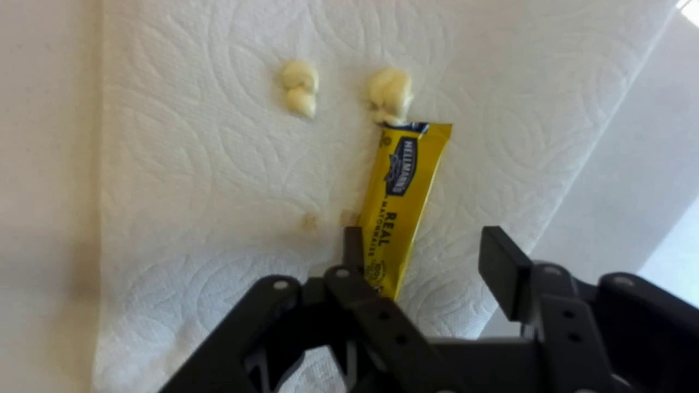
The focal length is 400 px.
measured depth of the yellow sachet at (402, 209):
15.3cm
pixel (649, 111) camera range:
17.9cm
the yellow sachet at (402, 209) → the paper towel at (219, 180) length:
6.9cm
